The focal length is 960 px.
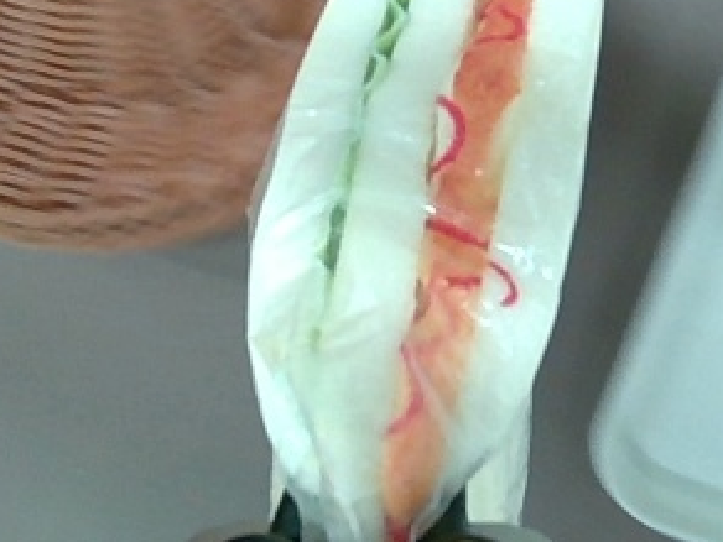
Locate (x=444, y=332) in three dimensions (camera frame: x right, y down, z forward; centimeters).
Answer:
(1.1, 0.8, 12.7)

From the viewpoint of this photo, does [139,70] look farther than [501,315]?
Yes

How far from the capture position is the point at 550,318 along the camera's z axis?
0.426 feet

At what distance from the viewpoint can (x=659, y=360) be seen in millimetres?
330

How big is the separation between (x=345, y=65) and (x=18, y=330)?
0.999 ft

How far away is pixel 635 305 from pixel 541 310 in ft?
0.689

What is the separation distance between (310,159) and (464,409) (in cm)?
4.3

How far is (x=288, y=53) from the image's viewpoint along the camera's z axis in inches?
12.20

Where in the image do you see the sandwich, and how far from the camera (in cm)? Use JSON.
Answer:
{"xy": [441, 189], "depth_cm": 13.3}

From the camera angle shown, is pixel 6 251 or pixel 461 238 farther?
pixel 6 251

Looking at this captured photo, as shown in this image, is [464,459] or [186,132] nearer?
[464,459]

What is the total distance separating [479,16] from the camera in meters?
0.151

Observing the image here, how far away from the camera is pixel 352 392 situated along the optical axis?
127mm

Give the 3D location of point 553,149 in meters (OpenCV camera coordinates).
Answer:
(0.028, -0.018, 0.137)

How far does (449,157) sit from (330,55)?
3.1 centimetres

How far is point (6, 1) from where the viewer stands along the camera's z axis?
1.133 feet

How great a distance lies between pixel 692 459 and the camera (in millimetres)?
341

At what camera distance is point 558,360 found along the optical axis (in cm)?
34.5
